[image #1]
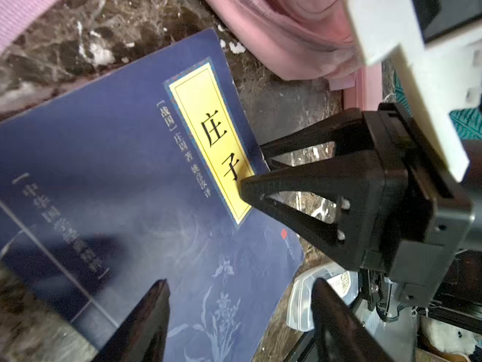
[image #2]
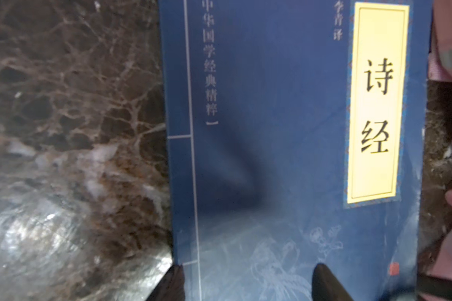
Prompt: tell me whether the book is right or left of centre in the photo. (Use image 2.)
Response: Right.

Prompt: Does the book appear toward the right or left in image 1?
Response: Left.

